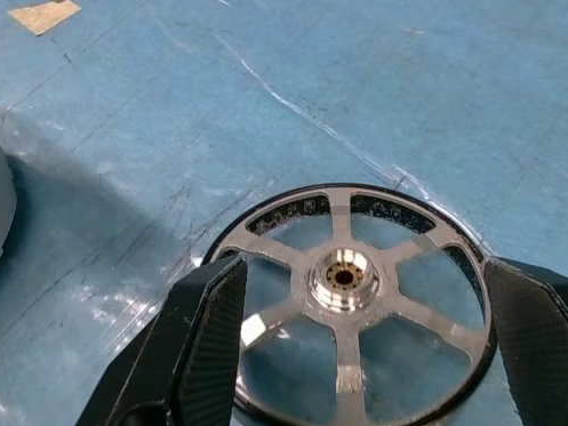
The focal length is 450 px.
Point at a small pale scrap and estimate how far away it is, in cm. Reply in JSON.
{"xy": [46, 16], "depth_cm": 21.9}
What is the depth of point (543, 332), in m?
0.077
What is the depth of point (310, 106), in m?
0.188
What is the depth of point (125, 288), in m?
0.157
